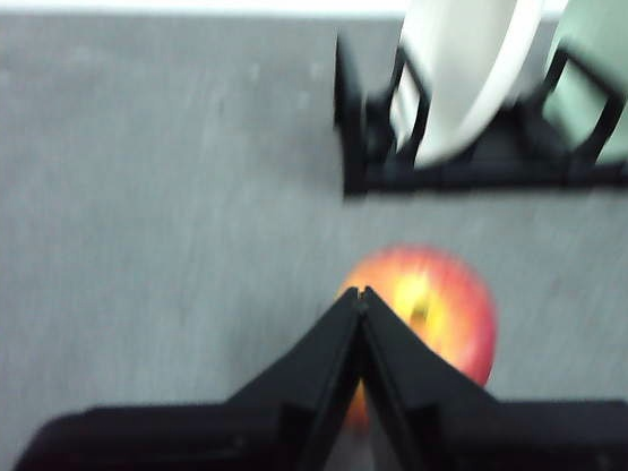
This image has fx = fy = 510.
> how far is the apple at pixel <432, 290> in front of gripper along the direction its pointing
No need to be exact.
~8 cm
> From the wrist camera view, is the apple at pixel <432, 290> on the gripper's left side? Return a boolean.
False
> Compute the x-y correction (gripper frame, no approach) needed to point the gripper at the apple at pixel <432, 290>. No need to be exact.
3 cm to the right; 4 cm down
